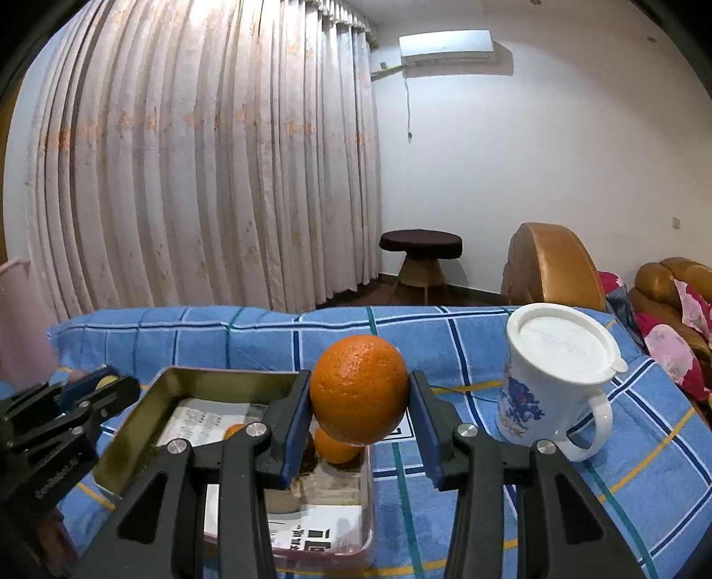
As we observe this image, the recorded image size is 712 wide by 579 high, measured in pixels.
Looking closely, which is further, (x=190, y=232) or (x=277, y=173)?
(x=277, y=173)

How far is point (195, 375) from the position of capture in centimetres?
22.2

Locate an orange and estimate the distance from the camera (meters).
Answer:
[358,390], 0.099 meters

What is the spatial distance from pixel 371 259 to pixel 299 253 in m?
0.900

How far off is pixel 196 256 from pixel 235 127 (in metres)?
0.642

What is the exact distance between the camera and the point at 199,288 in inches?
43.90

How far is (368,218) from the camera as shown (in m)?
2.222

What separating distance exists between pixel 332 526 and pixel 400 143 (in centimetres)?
251.0

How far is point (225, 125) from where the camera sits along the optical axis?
0.985 m

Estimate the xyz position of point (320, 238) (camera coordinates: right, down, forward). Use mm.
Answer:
(-256, -457, 1771)

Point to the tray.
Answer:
(129, 428)

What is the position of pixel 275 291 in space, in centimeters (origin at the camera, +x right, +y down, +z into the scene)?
(-46.5, -8.6, 148.5)

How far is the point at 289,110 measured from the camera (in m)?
1.262

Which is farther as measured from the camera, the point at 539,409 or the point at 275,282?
the point at 275,282

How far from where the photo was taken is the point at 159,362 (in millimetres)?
257

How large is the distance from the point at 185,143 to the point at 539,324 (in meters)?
1.322

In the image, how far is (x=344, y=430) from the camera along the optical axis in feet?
0.325

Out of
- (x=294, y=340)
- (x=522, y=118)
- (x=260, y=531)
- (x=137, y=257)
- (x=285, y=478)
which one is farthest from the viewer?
(x=522, y=118)

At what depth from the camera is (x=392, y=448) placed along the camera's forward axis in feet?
0.652
